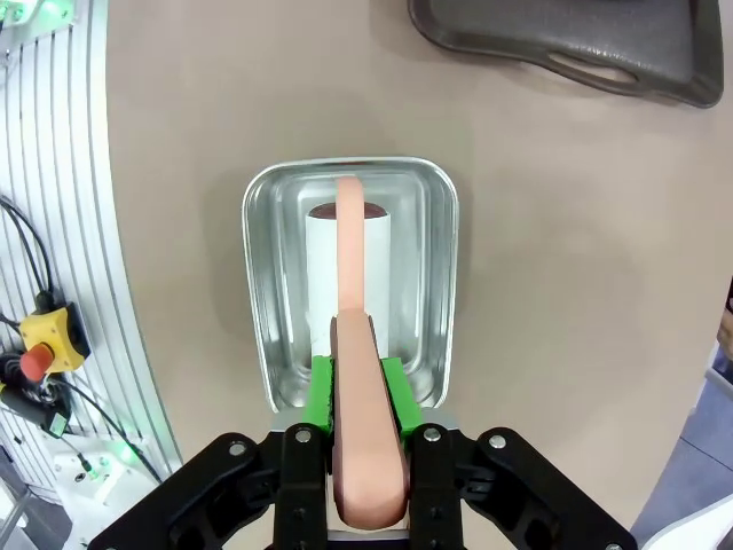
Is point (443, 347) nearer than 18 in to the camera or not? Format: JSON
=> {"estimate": true}
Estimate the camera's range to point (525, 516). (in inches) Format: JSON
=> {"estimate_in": 3.4}
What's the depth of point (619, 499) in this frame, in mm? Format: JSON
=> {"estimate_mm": 437}
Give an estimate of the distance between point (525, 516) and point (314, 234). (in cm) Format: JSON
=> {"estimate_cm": 14.8}
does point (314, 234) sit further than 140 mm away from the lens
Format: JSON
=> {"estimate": true}
